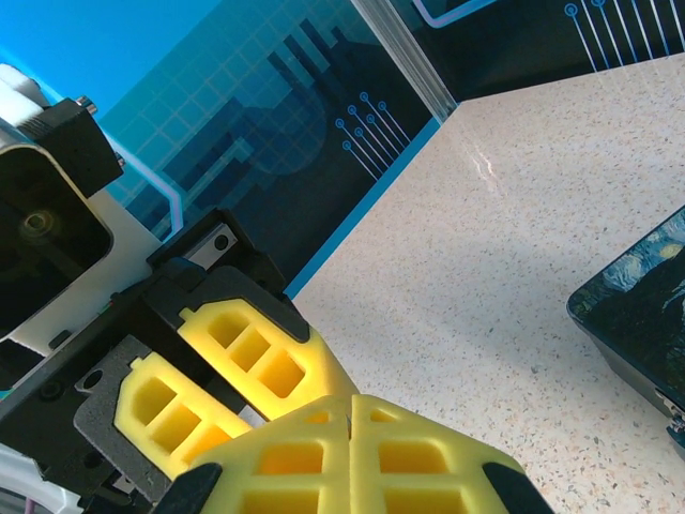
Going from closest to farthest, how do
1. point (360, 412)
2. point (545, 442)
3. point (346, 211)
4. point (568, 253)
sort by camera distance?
point (360, 412) < point (545, 442) < point (568, 253) < point (346, 211)

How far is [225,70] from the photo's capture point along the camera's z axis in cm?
69.9

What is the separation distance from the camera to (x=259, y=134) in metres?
0.742

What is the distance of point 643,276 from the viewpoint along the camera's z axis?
0.833ft

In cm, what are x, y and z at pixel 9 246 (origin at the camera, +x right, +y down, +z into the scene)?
(-8.1, -0.4, 10.0)

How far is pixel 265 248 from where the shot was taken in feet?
2.575

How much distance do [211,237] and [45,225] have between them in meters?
0.059

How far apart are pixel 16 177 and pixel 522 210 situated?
486 mm

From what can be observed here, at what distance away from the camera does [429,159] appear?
74.1 cm

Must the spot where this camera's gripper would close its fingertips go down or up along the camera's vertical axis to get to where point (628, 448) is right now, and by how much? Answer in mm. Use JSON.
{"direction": "down", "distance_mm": 86}

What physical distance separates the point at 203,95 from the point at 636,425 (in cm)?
70.9

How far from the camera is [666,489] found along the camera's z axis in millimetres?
242

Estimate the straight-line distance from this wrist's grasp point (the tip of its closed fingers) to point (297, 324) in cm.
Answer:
3.4

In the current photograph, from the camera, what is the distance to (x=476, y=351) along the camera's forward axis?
39.7 centimetres

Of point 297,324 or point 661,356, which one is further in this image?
point 661,356

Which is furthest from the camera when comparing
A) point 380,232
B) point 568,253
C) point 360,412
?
point 380,232

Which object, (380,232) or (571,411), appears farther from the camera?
(380,232)

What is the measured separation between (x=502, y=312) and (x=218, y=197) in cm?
52.0

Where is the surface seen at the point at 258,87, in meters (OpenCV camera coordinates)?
(-0.149, -0.303, 0.726)

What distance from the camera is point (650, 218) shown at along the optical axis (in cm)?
36.6

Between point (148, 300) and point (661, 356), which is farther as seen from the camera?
point (661, 356)

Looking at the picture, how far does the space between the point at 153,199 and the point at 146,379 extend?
2.110 feet

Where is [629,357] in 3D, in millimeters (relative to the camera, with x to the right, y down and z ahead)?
(158, 53, 230)

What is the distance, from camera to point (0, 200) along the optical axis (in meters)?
0.094

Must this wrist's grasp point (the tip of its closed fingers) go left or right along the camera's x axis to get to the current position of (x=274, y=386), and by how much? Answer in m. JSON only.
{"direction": "left", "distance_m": 0.020}

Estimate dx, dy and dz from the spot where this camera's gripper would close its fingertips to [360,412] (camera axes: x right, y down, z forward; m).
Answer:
(0.002, -0.006, -0.013)

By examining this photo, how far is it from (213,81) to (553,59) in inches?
21.23
